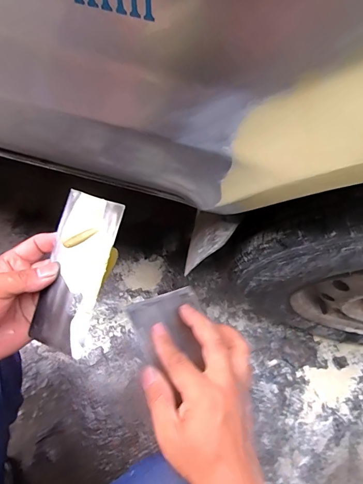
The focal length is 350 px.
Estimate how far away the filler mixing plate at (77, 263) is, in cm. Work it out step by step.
Endpoints: (96, 196), (52, 348)
Real size ≈ 13.6 cm
Size in the image = √((96 − 52)² + (348 − 196)²) = 158 px
Distance from the camera = focal length × real size / size in the image = 350 × 13.6 / 158 = 30.1 cm
